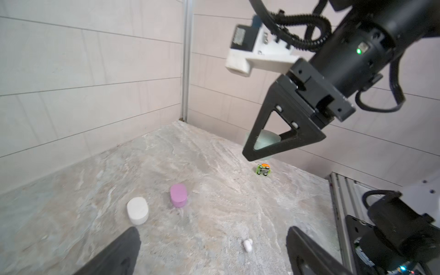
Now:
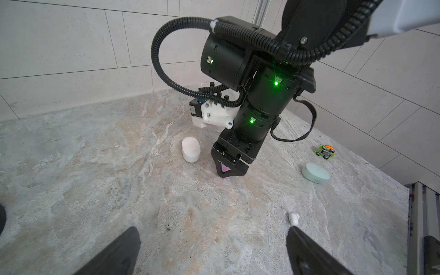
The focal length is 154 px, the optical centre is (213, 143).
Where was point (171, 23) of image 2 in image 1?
moved
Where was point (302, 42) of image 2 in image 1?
moved
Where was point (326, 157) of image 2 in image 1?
[266, 174]
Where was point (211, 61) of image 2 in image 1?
moved
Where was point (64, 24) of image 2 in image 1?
out of view
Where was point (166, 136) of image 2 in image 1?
[110, 204]
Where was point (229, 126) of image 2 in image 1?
moved
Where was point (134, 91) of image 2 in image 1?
[66, 161]
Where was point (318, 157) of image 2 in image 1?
[259, 175]
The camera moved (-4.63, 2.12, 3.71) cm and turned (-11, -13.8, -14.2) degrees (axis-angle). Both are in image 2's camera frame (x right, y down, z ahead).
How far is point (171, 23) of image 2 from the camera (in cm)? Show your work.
In image 1: it moved, so can't triangulate
Depth by eye ≈ 17.5 cm
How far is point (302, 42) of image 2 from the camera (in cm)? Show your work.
In image 1: it moved, so can't triangulate
Depth by eye ≈ 15.4 cm
